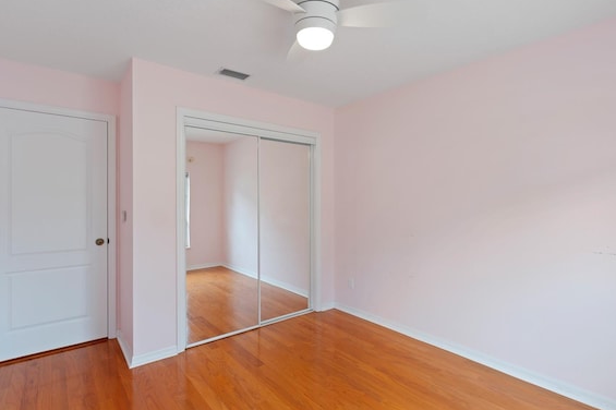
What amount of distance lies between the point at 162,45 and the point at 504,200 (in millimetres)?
2891

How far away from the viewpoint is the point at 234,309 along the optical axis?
3603 millimetres

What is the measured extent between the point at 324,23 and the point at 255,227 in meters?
2.32

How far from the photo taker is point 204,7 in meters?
1.98

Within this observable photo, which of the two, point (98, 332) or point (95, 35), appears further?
point (98, 332)

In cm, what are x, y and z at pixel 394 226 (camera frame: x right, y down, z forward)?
(91, 22, 341)

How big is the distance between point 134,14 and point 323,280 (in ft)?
10.4

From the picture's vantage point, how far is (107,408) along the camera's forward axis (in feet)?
7.02

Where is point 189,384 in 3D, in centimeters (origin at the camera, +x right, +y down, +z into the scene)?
(-88, 133, 241)

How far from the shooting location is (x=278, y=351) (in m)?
2.94

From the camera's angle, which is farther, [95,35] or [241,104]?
[241,104]

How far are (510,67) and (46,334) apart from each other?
452 centimetres

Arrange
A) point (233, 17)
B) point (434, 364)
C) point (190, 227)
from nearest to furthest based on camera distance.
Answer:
point (233, 17), point (434, 364), point (190, 227)

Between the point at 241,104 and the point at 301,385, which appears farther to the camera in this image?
the point at 241,104

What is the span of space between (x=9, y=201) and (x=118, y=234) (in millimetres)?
851

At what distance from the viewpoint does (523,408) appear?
2.10 m

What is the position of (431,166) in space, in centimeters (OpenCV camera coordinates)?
(117, -37, 308)

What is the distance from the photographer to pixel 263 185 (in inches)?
142

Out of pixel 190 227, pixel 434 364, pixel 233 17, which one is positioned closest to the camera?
pixel 233 17

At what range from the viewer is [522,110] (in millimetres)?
2470

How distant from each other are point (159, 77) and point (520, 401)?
3.68m

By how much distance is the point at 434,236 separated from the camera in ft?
10.00

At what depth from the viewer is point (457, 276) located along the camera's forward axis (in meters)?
2.87
